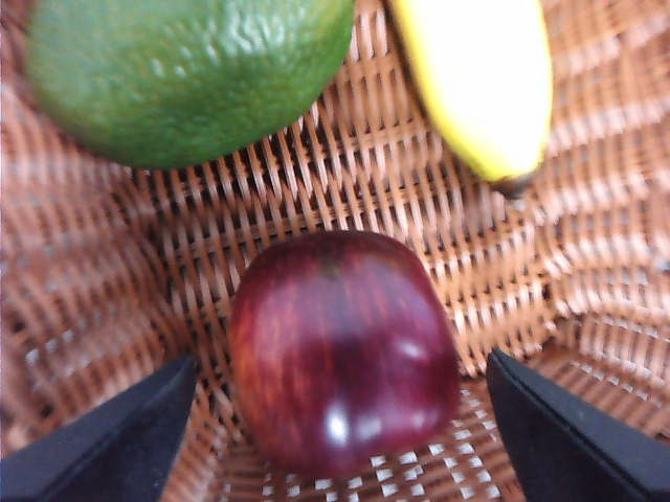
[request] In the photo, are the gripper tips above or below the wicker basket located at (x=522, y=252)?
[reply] Below
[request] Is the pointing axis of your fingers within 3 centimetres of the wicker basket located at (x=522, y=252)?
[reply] Nope
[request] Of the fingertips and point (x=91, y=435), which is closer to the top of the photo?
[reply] The fingertips
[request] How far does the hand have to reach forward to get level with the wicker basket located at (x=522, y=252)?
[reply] 5.7 centimetres
